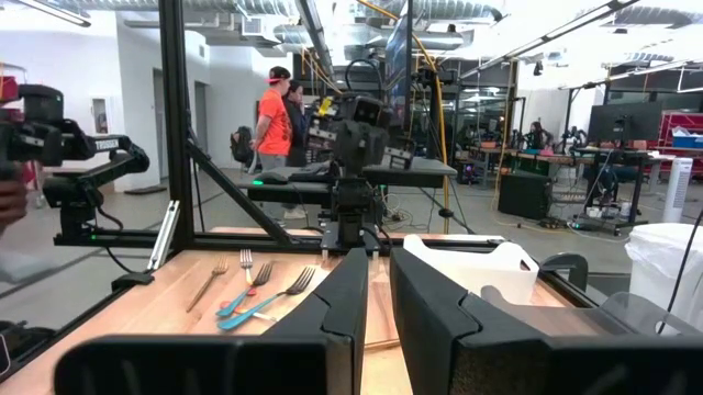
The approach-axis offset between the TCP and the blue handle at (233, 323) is 29 centimeters.
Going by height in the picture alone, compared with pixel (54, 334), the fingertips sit higher.
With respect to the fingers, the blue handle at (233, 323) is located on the left.
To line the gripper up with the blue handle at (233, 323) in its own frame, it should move 17 centimeters left and 27 centimeters down.
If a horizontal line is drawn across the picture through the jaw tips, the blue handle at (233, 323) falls below it.
